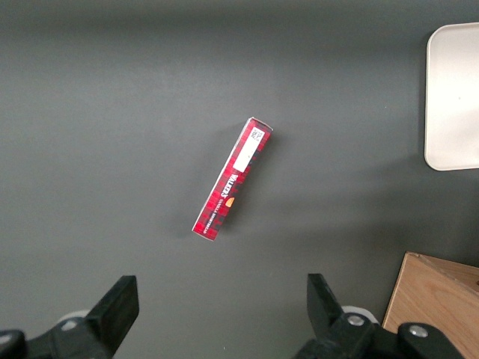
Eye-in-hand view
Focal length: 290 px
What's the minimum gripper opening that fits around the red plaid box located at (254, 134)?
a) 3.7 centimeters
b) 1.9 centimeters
a)
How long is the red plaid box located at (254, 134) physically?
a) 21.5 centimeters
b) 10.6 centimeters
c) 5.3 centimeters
a)
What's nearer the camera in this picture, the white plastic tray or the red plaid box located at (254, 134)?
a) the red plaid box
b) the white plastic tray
a)
